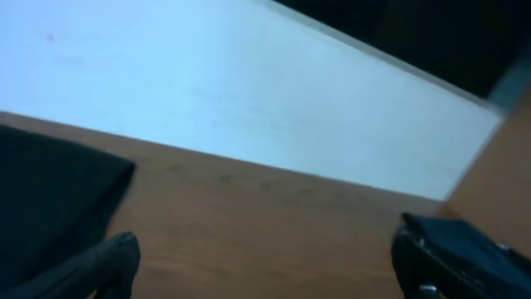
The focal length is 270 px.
TCP approach offset of the black fabric seen at column 65, row 179: 193 mm.
the black fabric seen at column 65, row 179 offset left or right of the fingertips: 236 mm left.
